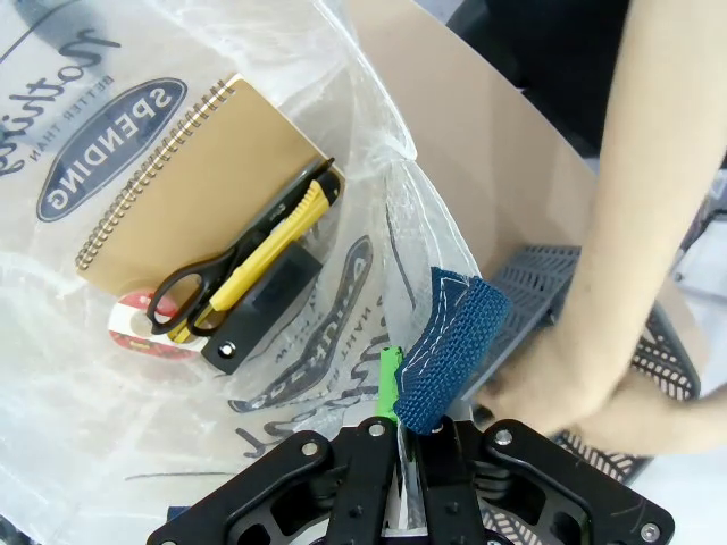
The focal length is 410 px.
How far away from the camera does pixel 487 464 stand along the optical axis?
0.303 ft

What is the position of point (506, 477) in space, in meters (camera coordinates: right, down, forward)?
(0.033, 0.048, 0.089)

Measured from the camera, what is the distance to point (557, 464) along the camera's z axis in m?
0.082

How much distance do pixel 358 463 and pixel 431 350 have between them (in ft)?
0.143

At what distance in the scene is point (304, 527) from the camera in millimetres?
95

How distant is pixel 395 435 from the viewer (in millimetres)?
106

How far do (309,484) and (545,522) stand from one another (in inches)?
2.28

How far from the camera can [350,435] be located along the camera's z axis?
0.349ft

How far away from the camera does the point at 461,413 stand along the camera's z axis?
0.116 metres

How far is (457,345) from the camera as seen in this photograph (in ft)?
0.388

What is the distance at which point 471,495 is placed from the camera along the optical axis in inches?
3.00

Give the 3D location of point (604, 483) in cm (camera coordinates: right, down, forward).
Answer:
(5.2, 4.5, 7.3)
